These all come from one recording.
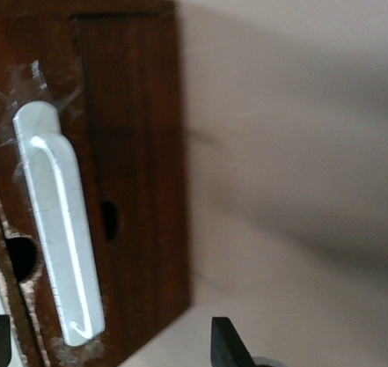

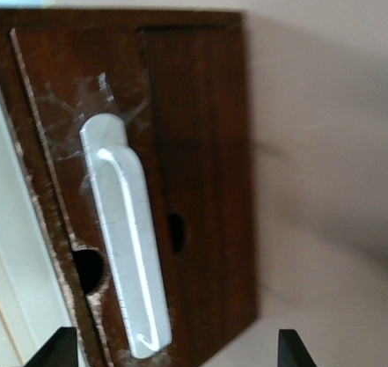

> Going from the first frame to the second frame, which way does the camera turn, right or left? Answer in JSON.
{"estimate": "left"}
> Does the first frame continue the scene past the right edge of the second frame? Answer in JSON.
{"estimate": "yes"}
